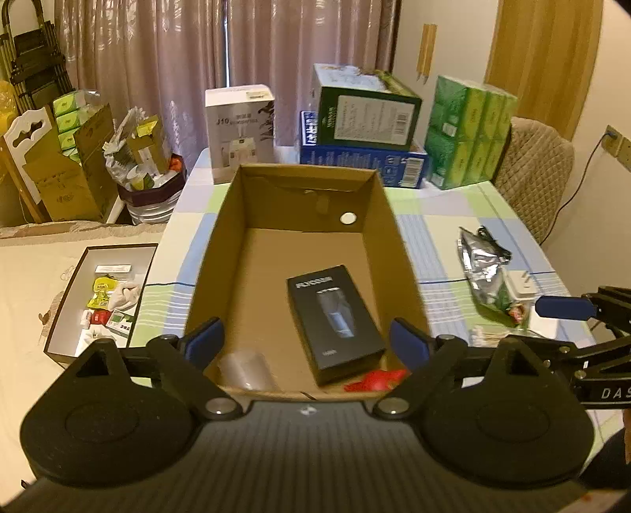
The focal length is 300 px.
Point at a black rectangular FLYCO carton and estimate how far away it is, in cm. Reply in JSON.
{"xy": [342, 342], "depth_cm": 30.1}
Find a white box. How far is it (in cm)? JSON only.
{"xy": [239, 115], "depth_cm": 51.0}
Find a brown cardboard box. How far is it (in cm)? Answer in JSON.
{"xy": [279, 227], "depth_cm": 50.7}
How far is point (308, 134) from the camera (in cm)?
59.9
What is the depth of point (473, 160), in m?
0.631
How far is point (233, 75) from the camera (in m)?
1.273
